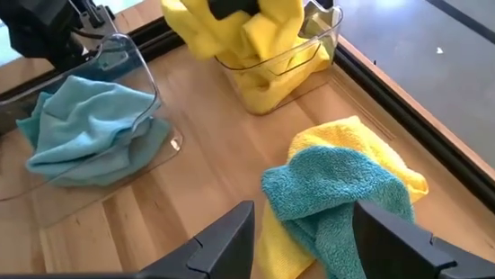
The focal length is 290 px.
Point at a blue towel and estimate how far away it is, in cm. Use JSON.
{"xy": [92, 131], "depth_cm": 37.2}
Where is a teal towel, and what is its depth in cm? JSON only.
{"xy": [330, 176], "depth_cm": 28.7}
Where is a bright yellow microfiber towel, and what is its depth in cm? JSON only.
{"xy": [284, 259], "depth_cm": 31.7}
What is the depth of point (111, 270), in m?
0.35
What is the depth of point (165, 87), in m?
0.49
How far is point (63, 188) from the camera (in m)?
0.42
